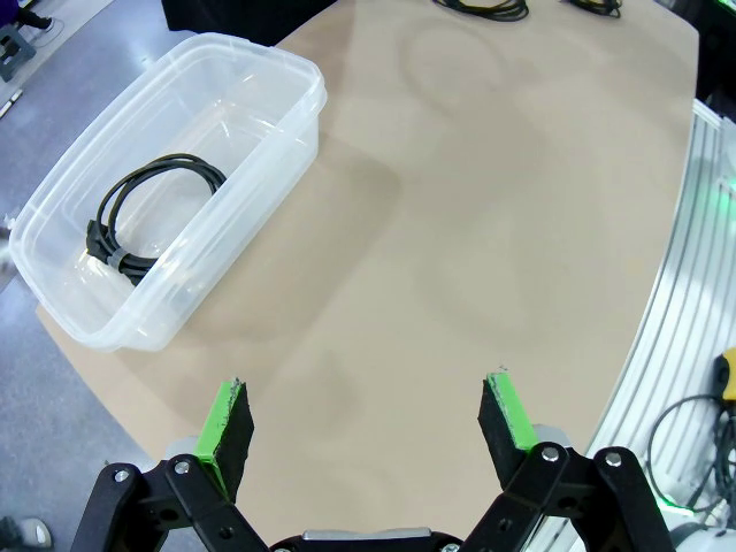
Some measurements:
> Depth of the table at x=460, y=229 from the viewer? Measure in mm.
About 421mm.
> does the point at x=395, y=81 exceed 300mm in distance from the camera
Yes
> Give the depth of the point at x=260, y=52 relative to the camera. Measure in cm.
The camera is 38.1cm from the point at x=260, y=52.
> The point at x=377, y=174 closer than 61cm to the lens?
Yes
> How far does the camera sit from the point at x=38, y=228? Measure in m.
Roughly 0.341m from the viewpoint.
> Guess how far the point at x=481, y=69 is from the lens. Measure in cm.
The point at x=481, y=69 sits about 50.7cm away.
